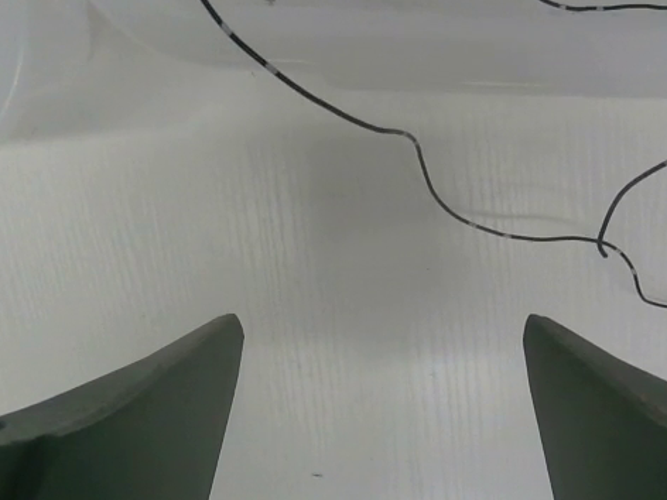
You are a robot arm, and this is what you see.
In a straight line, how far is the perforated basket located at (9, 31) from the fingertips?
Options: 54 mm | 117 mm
117 mm

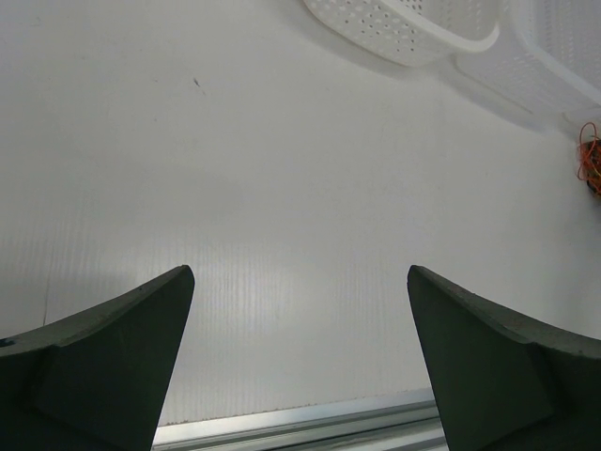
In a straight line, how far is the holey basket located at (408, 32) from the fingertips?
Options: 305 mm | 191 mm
305 mm

